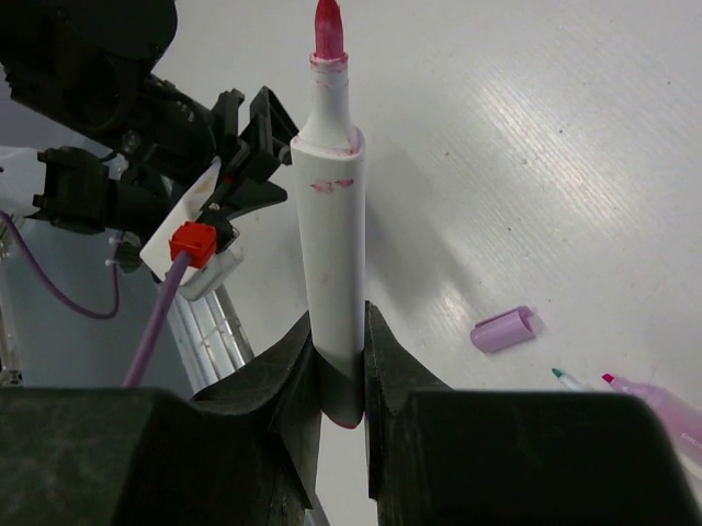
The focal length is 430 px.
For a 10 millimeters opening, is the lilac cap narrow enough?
no
